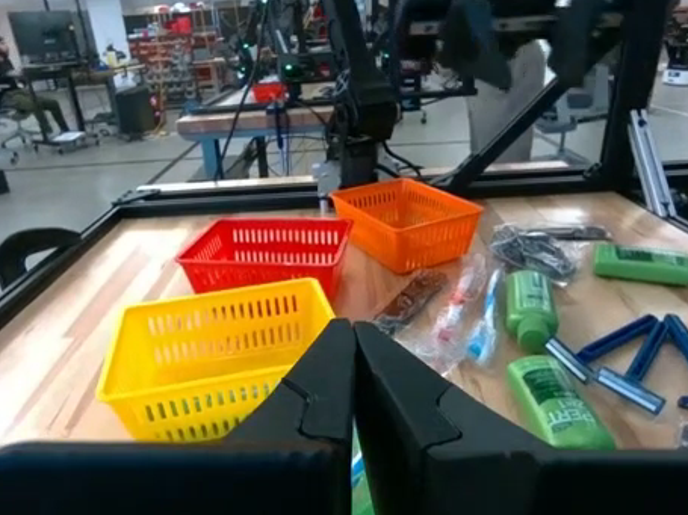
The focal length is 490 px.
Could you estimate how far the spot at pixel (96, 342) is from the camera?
The depth is 43.9 centimetres.

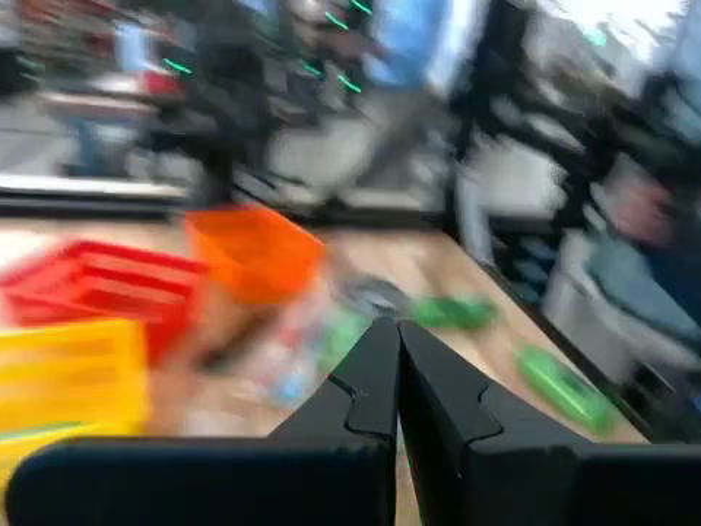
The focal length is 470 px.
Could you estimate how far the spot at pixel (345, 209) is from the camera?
The depth is 78.3 centimetres.

